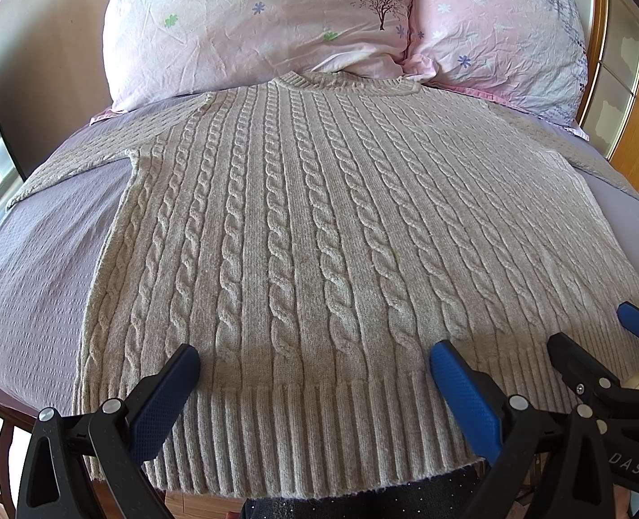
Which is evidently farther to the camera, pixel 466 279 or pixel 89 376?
pixel 466 279

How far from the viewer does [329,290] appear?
0.12 meters

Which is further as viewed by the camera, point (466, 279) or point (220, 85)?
point (220, 85)

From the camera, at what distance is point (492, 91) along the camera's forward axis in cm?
36.9

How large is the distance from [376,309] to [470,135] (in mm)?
236

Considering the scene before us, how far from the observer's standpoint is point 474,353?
10.3 centimetres

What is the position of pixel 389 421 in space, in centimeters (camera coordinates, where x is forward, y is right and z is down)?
(9.0, 2.6, 6.0)

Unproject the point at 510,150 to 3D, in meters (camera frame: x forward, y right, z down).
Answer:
(0.234, 0.207, -0.121)

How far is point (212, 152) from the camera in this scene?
0.20 meters

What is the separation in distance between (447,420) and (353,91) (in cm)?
34.4

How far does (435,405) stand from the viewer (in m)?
0.09

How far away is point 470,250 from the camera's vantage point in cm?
13.9

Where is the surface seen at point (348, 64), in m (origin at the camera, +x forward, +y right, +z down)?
(0.340, 0.044, -0.291)

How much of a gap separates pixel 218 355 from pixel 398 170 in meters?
0.16

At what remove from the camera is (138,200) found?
0.16 metres

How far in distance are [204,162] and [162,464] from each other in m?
0.20

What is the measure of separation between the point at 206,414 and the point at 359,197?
5.52 inches

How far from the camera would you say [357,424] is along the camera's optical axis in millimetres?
89

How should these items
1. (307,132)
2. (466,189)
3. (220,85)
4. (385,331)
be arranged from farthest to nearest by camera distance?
(220,85) → (307,132) → (466,189) → (385,331)

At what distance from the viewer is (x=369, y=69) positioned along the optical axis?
350mm

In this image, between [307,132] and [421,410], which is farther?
[307,132]

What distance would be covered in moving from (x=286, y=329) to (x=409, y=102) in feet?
0.99

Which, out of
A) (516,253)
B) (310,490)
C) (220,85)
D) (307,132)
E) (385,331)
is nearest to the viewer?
(310,490)
